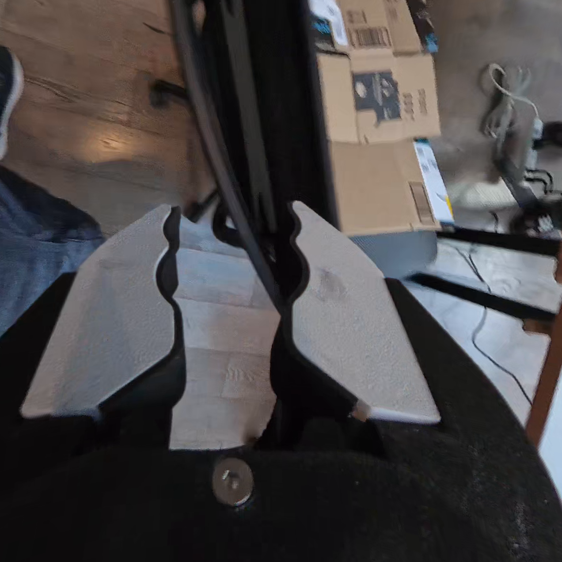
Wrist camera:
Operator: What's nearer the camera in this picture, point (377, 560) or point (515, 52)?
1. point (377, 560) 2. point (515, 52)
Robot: 1
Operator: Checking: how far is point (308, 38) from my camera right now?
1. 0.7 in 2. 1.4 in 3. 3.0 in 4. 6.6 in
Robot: 4
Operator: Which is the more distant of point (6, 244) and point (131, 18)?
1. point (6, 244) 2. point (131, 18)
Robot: 2
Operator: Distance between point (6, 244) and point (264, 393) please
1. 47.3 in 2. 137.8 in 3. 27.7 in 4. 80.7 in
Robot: 1
